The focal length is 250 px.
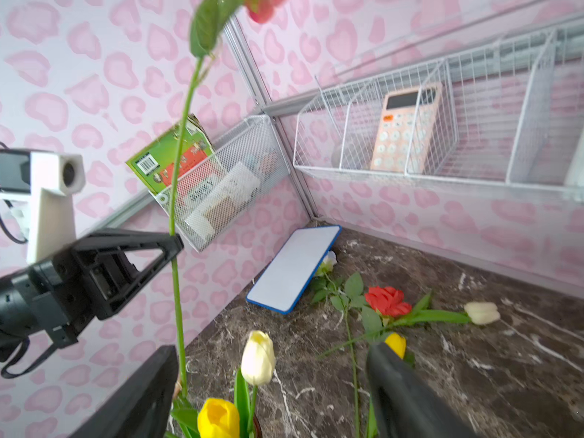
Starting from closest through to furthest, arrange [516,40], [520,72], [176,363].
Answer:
[176,363]
[516,40]
[520,72]

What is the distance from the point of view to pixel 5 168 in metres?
0.163

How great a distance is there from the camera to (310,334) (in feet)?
1.873

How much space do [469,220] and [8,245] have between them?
95.9 cm

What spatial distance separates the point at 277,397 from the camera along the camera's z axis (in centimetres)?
49.5

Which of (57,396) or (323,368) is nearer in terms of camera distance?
(323,368)

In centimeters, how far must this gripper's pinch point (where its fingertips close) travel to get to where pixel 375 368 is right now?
3.8

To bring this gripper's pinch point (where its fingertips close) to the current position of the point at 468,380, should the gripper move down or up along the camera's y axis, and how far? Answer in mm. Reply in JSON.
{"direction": "down", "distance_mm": 184}

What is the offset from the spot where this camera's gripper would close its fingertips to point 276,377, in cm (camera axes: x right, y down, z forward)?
(-2.6, 26.7, 43.1)

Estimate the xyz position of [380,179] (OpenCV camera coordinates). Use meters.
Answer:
(0.141, -0.060, 0.417)

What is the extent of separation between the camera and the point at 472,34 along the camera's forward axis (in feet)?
1.201

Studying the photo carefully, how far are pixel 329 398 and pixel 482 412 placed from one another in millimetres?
224

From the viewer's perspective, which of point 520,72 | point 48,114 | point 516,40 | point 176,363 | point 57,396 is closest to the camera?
point 176,363

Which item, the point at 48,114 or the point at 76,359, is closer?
the point at 48,114

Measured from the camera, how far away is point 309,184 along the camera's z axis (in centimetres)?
87.3

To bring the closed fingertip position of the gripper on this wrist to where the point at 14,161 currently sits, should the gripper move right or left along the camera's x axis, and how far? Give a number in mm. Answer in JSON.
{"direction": "left", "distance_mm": 200}

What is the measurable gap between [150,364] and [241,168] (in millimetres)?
611

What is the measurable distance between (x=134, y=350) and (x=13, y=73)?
66.4 centimetres

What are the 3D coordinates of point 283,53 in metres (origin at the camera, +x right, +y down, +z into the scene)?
(-0.024, -0.377, 0.600)

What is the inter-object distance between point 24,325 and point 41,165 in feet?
0.417

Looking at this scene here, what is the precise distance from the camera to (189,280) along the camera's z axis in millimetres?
720

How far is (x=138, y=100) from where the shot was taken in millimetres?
555

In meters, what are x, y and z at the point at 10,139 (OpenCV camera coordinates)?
(-0.565, -0.149, 0.435)

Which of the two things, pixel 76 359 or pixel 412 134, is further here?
pixel 76 359

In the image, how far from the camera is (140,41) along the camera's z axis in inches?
21.11

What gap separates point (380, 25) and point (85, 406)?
3.461 ft

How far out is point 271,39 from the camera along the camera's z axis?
598 mm
